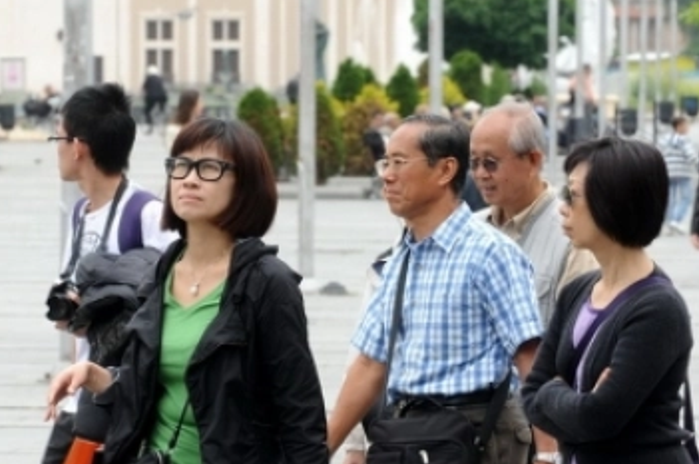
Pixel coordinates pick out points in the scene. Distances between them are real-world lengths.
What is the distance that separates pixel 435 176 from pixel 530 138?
782mm

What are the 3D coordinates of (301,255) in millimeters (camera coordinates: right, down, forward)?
(-359, 179, 23288)

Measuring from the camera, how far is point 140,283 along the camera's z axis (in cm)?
729

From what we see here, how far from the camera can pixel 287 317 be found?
629cm

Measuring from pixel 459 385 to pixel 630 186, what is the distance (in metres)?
0.56

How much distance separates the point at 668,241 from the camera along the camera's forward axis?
30695 mm

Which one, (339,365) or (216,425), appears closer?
(216,425)

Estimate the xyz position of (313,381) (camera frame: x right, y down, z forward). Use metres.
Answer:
(-0.07, 0.30, 6.31)

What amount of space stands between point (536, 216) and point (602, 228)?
3.51 feet

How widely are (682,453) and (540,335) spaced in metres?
0.43

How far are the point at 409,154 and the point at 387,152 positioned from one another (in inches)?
4.3

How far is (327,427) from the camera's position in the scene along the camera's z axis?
6.46m

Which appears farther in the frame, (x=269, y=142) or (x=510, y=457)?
(x=269, y=142)

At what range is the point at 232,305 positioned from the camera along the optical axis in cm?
630

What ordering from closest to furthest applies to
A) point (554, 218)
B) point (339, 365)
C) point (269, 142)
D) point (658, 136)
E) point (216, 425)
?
1. point (216, 425)
2. point (554, 218)
3. point (339, 365)
4. point (269, 142)
5. point (658, 136)

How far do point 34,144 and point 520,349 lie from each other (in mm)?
59781

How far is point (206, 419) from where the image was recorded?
627 centimetres

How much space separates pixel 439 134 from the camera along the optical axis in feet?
22.0

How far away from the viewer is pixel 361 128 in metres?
42.1

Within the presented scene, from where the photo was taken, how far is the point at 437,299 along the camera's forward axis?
21.5 ft

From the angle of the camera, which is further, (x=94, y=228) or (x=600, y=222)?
(x=94, y=228)

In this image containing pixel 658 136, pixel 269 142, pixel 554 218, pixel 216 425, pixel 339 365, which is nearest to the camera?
pixel 216 425

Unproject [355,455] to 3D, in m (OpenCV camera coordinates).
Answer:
(0.01, 0.50, 6.93)
